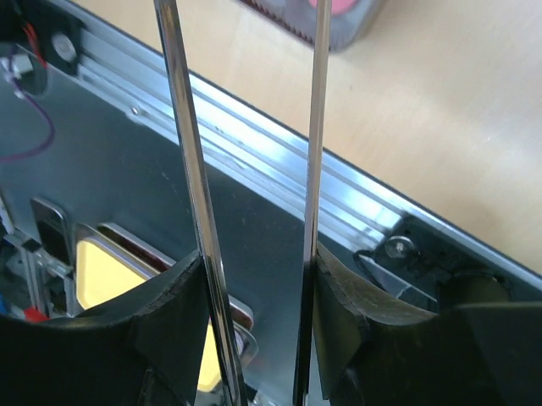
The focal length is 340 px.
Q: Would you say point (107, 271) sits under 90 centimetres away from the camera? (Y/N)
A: Y
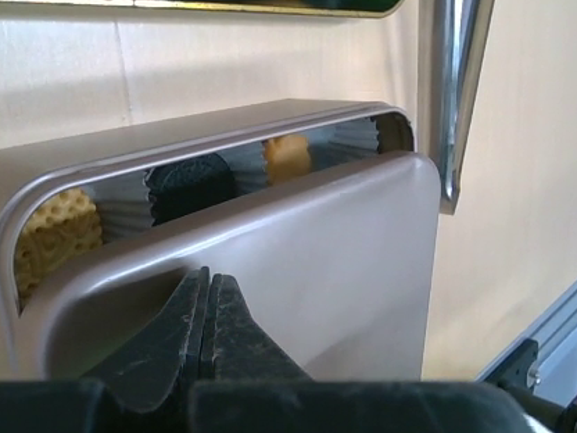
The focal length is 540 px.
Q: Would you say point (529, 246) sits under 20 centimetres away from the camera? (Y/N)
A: N
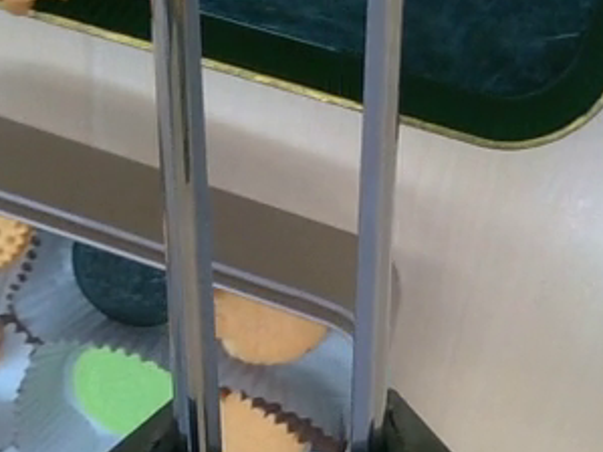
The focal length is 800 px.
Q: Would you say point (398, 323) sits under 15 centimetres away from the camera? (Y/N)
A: N
